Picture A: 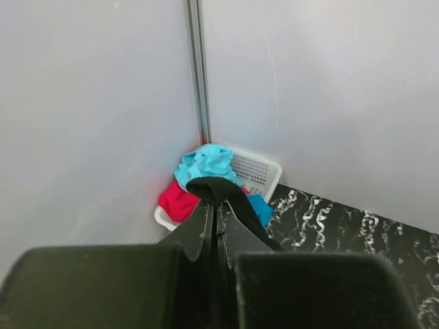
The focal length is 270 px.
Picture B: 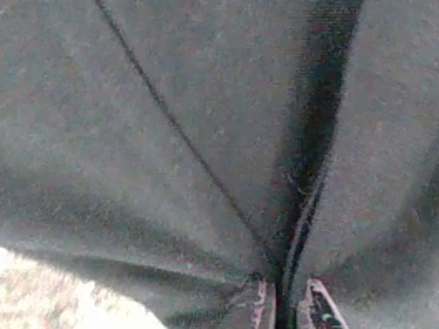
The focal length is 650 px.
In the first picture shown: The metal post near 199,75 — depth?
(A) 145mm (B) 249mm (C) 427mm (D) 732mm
(D)
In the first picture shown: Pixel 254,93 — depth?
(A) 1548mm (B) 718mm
(B)
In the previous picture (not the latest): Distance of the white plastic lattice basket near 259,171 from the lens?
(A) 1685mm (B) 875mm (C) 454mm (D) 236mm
(B)
